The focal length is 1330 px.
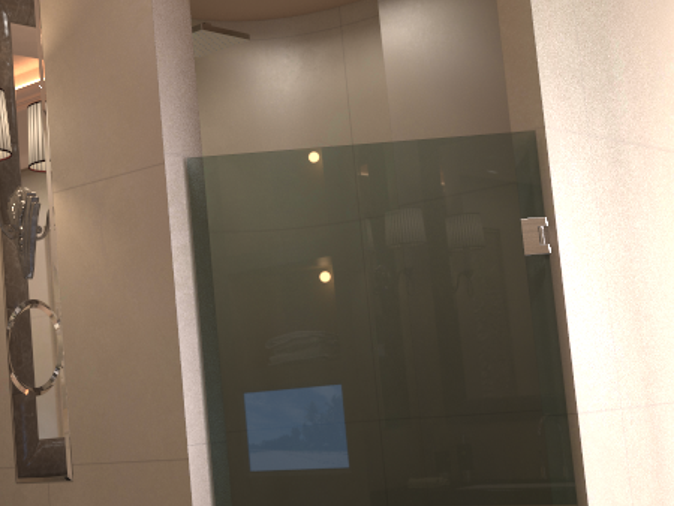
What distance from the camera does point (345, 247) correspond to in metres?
6.56

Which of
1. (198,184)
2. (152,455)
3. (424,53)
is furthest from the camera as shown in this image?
(198,184)

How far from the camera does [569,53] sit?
317 centimetres

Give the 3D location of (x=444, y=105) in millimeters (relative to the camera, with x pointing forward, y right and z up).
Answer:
(3949, 307, 430)

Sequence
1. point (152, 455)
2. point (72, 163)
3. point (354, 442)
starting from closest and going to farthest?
1. point (152, 455)
2. point (72, 163)
3. point (354, 442)

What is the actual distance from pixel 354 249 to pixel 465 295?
1.90 ft

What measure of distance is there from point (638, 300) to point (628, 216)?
20cm

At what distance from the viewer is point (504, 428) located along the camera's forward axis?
6257 millimetres

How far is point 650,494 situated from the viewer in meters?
3.16

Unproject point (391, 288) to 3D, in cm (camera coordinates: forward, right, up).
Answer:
(651, 26, -17)

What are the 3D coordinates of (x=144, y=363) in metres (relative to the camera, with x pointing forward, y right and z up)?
(2.89, -0.42, -0.24)

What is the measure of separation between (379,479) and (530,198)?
1.47m

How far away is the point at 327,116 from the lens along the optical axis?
14.2 ft

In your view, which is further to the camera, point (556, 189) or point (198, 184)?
point (198, 184)

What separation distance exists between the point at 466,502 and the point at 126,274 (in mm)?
3549

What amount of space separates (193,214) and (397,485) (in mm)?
1597

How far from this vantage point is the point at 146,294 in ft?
9.48

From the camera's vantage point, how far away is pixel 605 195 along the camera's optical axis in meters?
3.21

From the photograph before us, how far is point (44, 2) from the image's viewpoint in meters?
3.13

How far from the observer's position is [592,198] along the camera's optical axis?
3.15 metres

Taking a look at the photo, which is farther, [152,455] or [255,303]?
[255,303]

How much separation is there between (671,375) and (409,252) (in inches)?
126

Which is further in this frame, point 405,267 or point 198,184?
point 405,267
